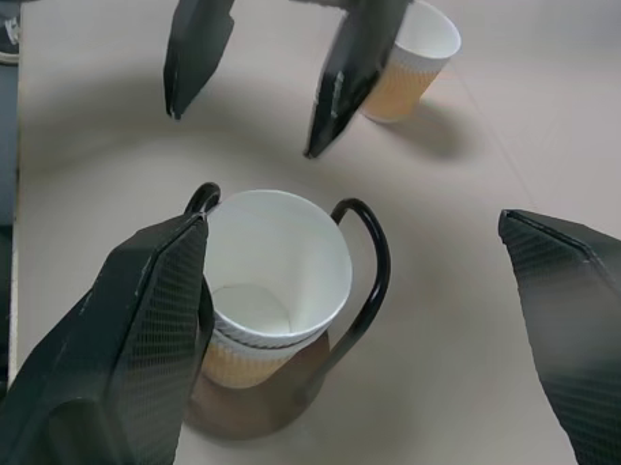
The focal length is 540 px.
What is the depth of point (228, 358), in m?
0.248
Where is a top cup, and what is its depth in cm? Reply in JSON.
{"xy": [278, 268], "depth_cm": 28.2}
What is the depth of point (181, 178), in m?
0.375
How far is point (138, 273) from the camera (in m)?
0.073
